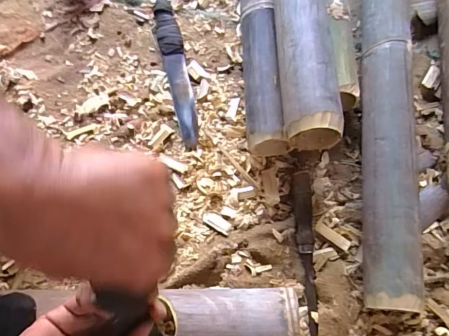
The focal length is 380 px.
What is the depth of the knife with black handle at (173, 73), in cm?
57.9
